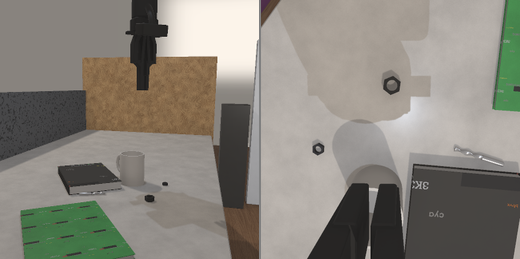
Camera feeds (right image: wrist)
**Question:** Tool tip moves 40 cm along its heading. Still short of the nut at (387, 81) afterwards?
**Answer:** no

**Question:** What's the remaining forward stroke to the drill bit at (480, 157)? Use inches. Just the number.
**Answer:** 9.7

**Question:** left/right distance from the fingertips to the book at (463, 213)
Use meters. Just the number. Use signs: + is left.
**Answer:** -0.085

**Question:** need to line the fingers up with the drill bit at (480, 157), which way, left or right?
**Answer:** right

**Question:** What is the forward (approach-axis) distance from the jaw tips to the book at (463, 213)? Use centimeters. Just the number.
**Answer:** 22.9

